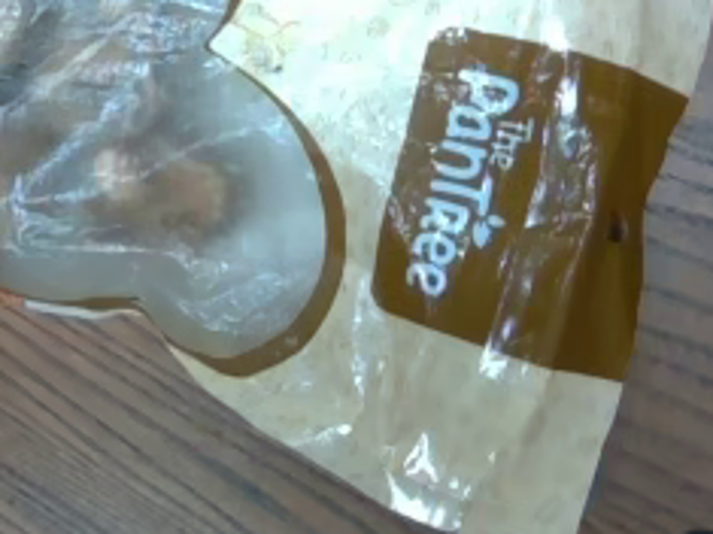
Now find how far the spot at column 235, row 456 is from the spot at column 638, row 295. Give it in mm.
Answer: 111 millimetres.
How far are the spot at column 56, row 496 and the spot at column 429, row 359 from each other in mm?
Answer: 119 millimetres.
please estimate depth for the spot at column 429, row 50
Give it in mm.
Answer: 228 millimetres.
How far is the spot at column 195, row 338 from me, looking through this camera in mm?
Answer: 244 millimetres.
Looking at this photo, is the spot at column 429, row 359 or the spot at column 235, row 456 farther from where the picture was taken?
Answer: The spot at column 235, row 456.
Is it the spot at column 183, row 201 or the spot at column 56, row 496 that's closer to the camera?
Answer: The spot at column 183, row 201.
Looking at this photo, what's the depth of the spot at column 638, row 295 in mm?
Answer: 248 millimetres.
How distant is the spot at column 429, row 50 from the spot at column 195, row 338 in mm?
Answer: 89 millimetres.
